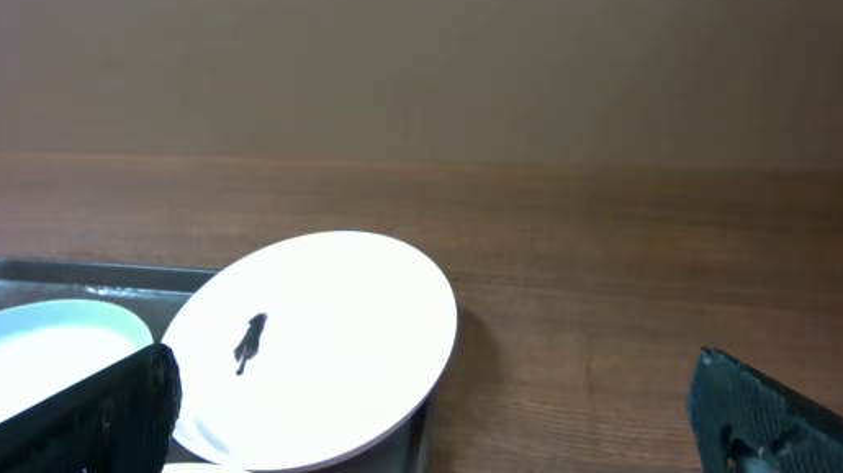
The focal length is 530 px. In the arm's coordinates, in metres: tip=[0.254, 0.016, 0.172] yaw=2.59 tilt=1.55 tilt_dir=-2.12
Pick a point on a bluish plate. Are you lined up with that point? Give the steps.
Bluish plate: pixel (13, 351)
Spot straight below the gripper: below the image
Gap right in the image ≈ -0.283 m
Gap up in the image ≈ 0.191 m
Image right, in the arm's axes = (cos(yaw), sin(yaw)) = (cos(2.59), sin(2.59)) = (-0.852, 0.524)
Image up, in the arm's axes = (-sin(yaw), cos(yaw)) = (-0.524, -0.852)
Move = gap right × image right + gap up × image up = -0.283 × (-0.852, 0.524) + 0.191 × (-0.524, -0.852) = (0.141, -0.311) m
Goal = tip + move = (0.254, 0.016) + (0.141, -0.311) = (0.395, -0.295) m
Distance to move = √(0.141² + (-0.311)²) = 0.341 m
Lined up (within 0.02 m)? 0.341 ≥ 0.02, so no
